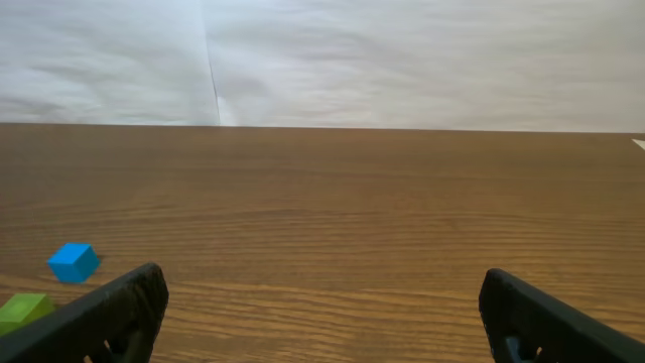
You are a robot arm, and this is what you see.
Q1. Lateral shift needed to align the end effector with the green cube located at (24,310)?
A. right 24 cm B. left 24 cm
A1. B

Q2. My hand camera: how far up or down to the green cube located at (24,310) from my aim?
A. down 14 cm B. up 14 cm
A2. A

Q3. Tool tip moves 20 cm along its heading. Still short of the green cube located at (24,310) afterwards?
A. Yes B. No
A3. B

